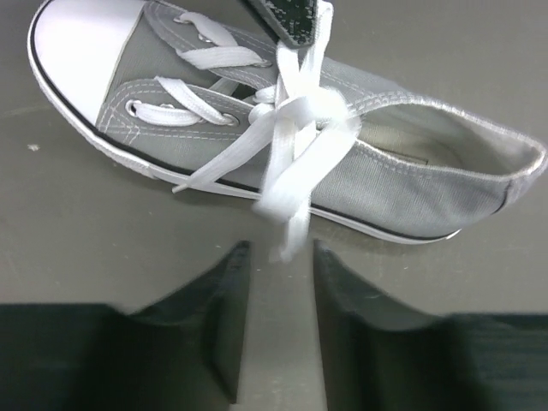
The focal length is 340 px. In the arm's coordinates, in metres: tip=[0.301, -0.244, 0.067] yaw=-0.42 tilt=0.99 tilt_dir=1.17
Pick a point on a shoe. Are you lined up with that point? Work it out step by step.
Shoe: at (189, 98)
Spot straight below the gripper: (283, 248)
Gap right in the picture ~ -0.043 m
Gap up in the picture ~ 0.070 m
Picture right, in the arm's axes = (cos(yaw), sin(yaw)) = (cos(-0.42), sin(-0.42)) = (0.913, -0.408)
Picture up, in the arm's axes = (-sin(yaw), cos(yaw)) = (0.408, 0.913)
Move = gap right * picture right + gap up * picture up = -0.043 * (0.913, -0.408) + 0.070 * (0.408, 0.913) = (-0.011, 0.081) m
Goal = tip + move = (0.301, -0.244) + (-0.011, 0.081) = (0.290, -0.163) m
Length of the move = sqrt((-0.011)**2 + 0.081**2) = 0.082 m
Lined up (within 0.02 m)? 0.082 >= 0.02, so no
